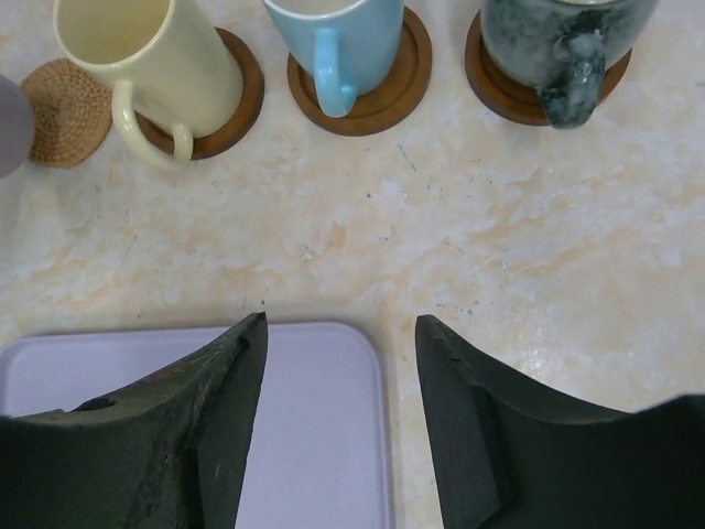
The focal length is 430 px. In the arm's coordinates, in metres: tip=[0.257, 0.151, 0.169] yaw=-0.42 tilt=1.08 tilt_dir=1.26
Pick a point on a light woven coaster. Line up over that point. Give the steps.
Light woven coaster: at (69, 101)
Spot straight below the gripper: (387, 341)
Error right in the picture ≈ -0.264 m
Error up in the picture ≈ 0.199 m
Picture right, in the arm's axes = (cos(yaw), sin(yaw)) = (cos(-0.42), sin(-0.42)) = (0.913, -0.408)
Picture up, in the arm's axes = (-sin(yaw), cos(yaw)) = (0.408, 0.913)
Move = error right · picture right + error up · picture up = -0.264 · (0.913, -0.408) + 0.199 · (0.408, 0.913) = (-0.160, 0.289) m
Target = tip + move = (0.257, 0.151) + (-0.160, 0.289) = (0.097, 0.440) m
Length of the move = √((-0.160)² + 0.289²) = 0.330 m
Lined up before moving (within 0.02 m)? 0.330 ≥ 0.02, so no
